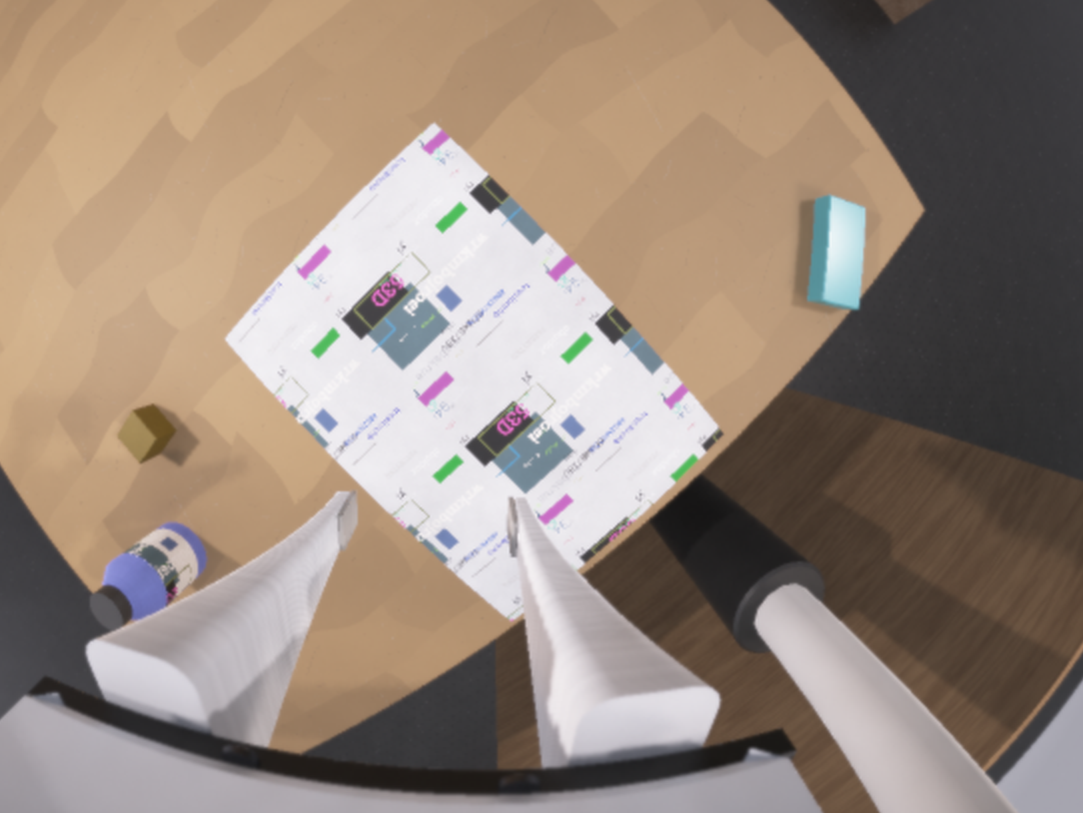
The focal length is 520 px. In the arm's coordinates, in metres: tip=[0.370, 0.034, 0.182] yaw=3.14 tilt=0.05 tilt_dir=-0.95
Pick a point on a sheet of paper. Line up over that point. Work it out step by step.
Sheet of paper: at (470, 370)
Where the gripper would land: (461, 397)
Gap right in the image ~ 0.006 m
Gap up in the image ~ 0.018 m
Image right, in the arm's axes = (cos(yaw), sin(yaw)) = (cos(3.14), sin(3.14)) = (-1.000, 0.002)
Image up, in the arm's axes = (-sin(yaw), cos(yaw)) = (-0.002, -1.000)
Move = gap right * image right + gap up * image up = 0.006 * (-1.000, 0.002) + 0.018 * (-0.002, -1.000) = (-0.006, -0.018) m
Goal = tip + move = (0.370, 0.034) + (-0.006, -0.018) = (0.364, 0.016) m
Length of the move = sqrt((-0.006)**2 + (-0.018)**2) = 0.019 m
Lined up already (within 0.02 m)? 0.019 < 0.02, so yes
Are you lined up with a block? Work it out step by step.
Block: at (836, 252)
Where the gripper would land: (461, 397)
Gap right in the image ~ 0.267 m
Gap up in the image ~ 0.109 m
Image right, in the arm's axes = (cos(yaw), sin(yaw)) = (cos(3.14), sin(3.14)) = (-1.000, 0.002)
Image up, in the arm's axes = (-sin(yaw), cos(yaw)) = (-0.002, -1.000)
Move = gap right * image right + gap up * image up = 0.267 * (-1.000, 0.002) + 0.109 * (-0.002, -1.000) = (-0.267, -0.108) m
Goal = tip + move = (0.370, 0.034) + (-0.267, -0.108) = (0.103, -0.074) m
Length of the move = sqrt((-0.267)**2 + (-0.108)**2) = 0.288 m
Lined up (within 0.02 m)? 0.288 >= 0.02, so no
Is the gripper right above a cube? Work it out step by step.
Cube: at (146, 432)
Where the gripper would land: (461, 397)
Gap right in the image ~ -0.226 m
Gap up in the image ~ -0.031 m
Image right, in the arm's axes = (cos(yaw), sin(yaw)) = (cos(3.14), sin(3.14)) = (-1.000, 0.002)
Image up, in the arm's axes = (-sin(yaw), cos(yaw)) = (-0.002, -1.000)
Move = gap right * image right + gap up * image up = -0.226 * (-1.000, 0.002) + (-0.031) * (-0.002, -1.000) = (0.226, 0.031) m
Goal = tip + move = (0.370, 0.034) + (0.226, 0.031) = (0.596, 0.065) m
Length of the move = sqrt(0.226**2 + 0.031**2) = 0.228 m
Lined up (within 0.02 m)? 0.228 >= 0.02, so no
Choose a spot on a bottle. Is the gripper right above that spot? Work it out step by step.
Bottle: at (148, 576)
Where the gripper would land: (461, 397)
Gap right in the image ~ -0.211 m
Gap up in the image ~ -0.123 m
Image right, in the arm's axes = (cos(yaw), sin(yaw)) = (cos(3.14), sin(3.14)) = (-1.000, 0.002)
Image up, in the arm's axes = (-sin(yaw), cos(yaw)) = (-0.002, -1.000)
Move = gap right * image right + gap up * image up = -0.211 * (-1.000, 0.002) + (-0.123) * (-0.002, -1.000) = (0.211, 0.123) m
Goal = tip + move = (0.370, 0.034) + (0.211, 0.123) = (0.581, 0.157) m
Length of the move = sqrt(0.211**2 + 0.123**2) = 0.244 m
Lined up (within 0.02 m)? 0.244 >= 0.02, so no
